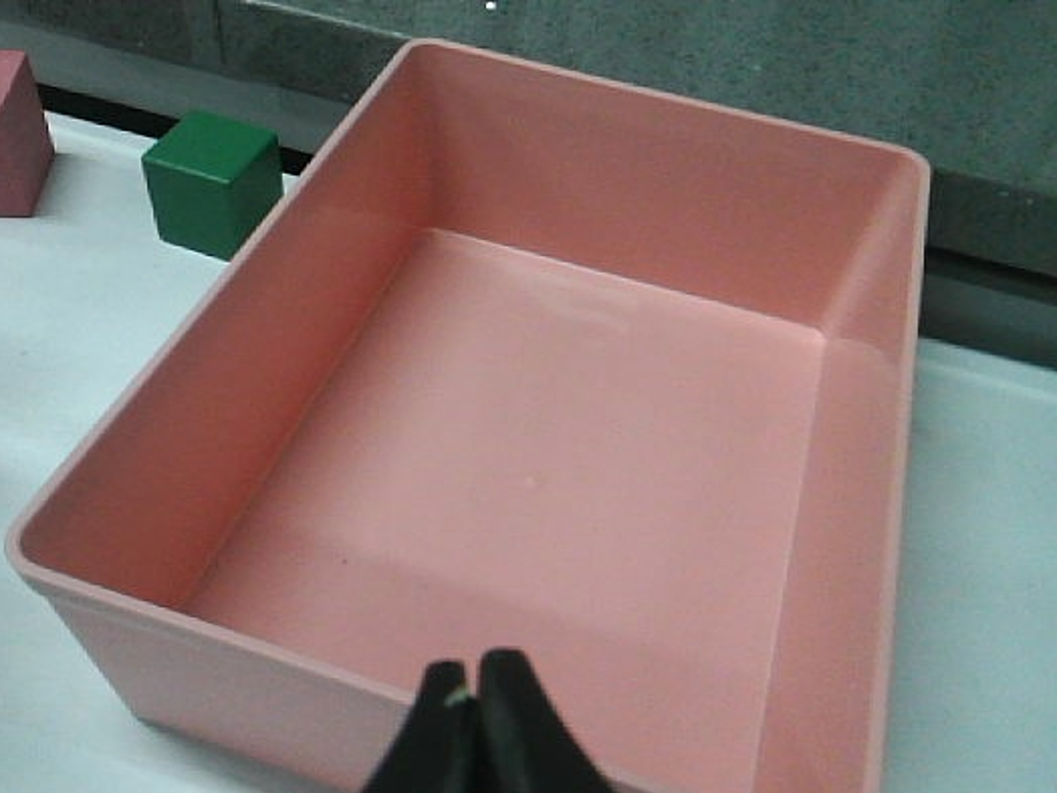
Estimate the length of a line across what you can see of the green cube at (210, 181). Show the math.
True size ≈ 6.6 cm
Endpoints: (192, 247), (228, 119)
Apparent size = √((228 - 192)² + (247 - 119)²) = 133 px
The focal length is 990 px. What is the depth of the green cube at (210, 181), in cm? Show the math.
Distance = focal length · true size / apparent size = 990 · 6.6 / 133 = 49.1 cm
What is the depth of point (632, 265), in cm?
51.5
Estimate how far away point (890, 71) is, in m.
0.498
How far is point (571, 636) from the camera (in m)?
0.382
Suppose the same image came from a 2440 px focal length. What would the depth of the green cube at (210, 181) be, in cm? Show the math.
Distance = focal length · true size / apparent size = 2440 · 6.6 / 133 = 121.1 cm
